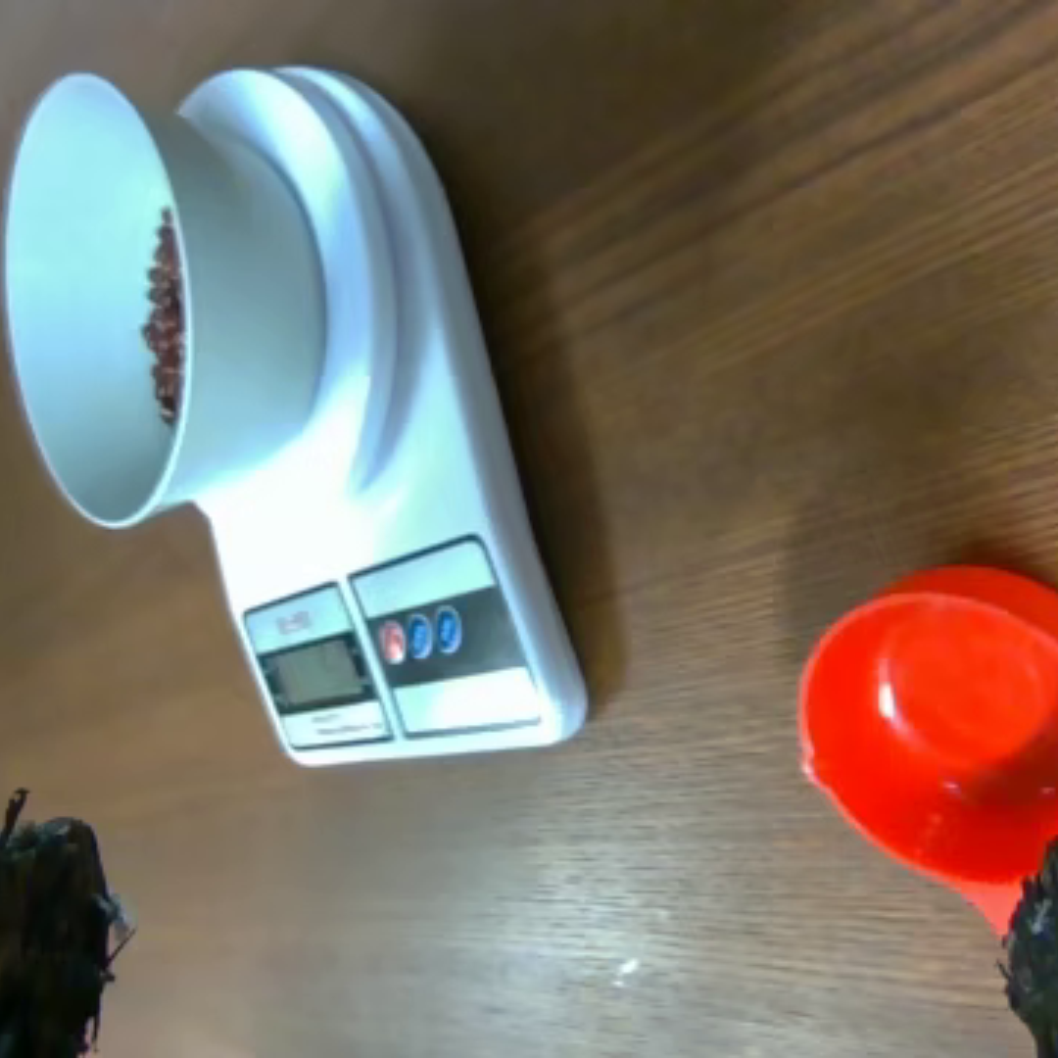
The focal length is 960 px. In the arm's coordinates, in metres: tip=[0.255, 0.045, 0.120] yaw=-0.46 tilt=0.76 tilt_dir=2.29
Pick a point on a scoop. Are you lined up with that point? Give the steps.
Scoop: at (968, 689)
Going straight down, the gripper lands at: (981, 642)
Gap right in the image ≈ -0.003 m
Gap up in the image ≈ -0.010 m
Image right, in the arm's axes = (cos(yaw), sin(yaw)) = (cos(-0.46), sin(-0.46)) = (0.896, -0.444)
Image up, in the arm's axes = (-sin(yaw), cos(yaw)) = (0.444, 0.896)
Move = gap right × image right + gap up × image up = -0.003 × (0.896, -0.444) + (-0.010) × (0.444, 0.896) = (-0.007, -0.008) m
Target = tip + move = (0.255, 0.045) + (-0.007, -0.008) = (0.248, 0.037) m
Distance to move = √((-0.007)² + (-0.008)²) = 0.011 m
Lined up (within 0.02 m)? 0.011 < 0.02, so yes
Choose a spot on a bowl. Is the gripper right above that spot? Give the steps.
Bowl: at (119, 163)
Going straight down, the gripper lands at: (981, 642)
Gap right in the image ≈ -0.243 m
Gap up in the image ≈ 0.110 m
Image right, in the arm's axes = (cos(yaw), sin(yaw)) = (cos(-0.46), sin(-0.46)) = (0.896, -0.444)
Image up, in the arm's axes = (-sin(yaw), cos(yaw)) = (0.444, 0.896)
Move = gap right × image right + gap up × image up = -0.243 × (0.896, -0.444) + 0.110 × (0.444, 0.896) = (-0.169, 0.206) m
Target = tip + move = (0.255, 0.045) + (-0.169, 0.206) = (0.086, 0.251) m
Distance to move = √((-0.169)² + 0.206²) = 0.266 m
Lined up (within 0.02 m)? 0.266 ≥ 0.02, so no
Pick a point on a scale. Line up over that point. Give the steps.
Scale: at (398, 621)
Going straight down, the gripper lands at: (981, 642)
Gap right in the image ≈ -0.173 m
Gap up in the image ≈ -0.027 m (measured in the arm's xy plane; from this camera angle, the point appears above the landing spot)
Image right, in the arm's axes = (cos(yaw), sin(yaw)) = (cos(-0.46), sin(-0.46)) = (0.896, -0.444)
Image up, in the arm's axes = (-sin(yaw), cos(yaw)) = (0.444, 0.896)
Move = gap right × image right + gap up × image up = -0.173 × (0.896, -0.444) + (-0.027) × (0.444, 0.896) = (-0.167, 0.053) m
Target = tip + move = (0.255, 0.045) + (-0.167, 0.053) = (0.088, 0.098) m
Distance to move = √((-0.167)² + 0.053²) = 0.175 m
Lined up before moving (within 0.02 m)? 0.175 ≥ 0.02, so no
